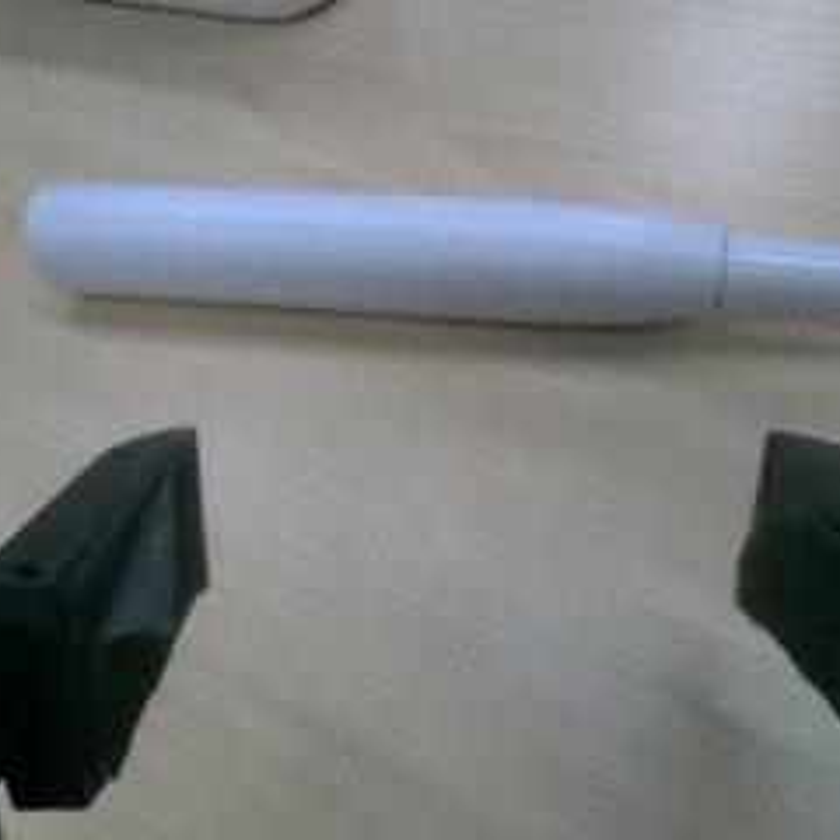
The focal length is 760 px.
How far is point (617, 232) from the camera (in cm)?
14.8
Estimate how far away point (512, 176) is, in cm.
19.1
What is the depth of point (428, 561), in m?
0.14
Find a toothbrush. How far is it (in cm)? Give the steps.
Pixel: (393, 253)
Endpoints: (583, 322), (589, 207)
Apparent size = √((589 − 583)² + (322 − 207)²) = 115 px
Physical size ≈ 2.3 cm
Depth = focal length × physical size ÷ apparent size = 760 × 2.3 ÷ 115 = 15.2 cm
